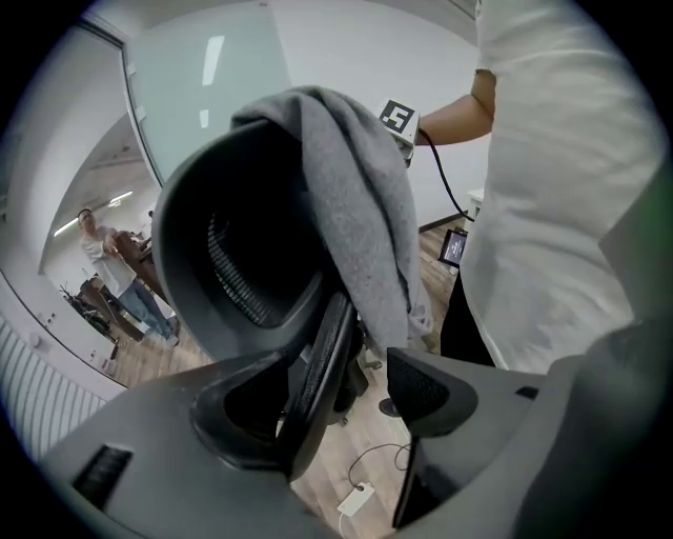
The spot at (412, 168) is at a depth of 153.2 centimetres.
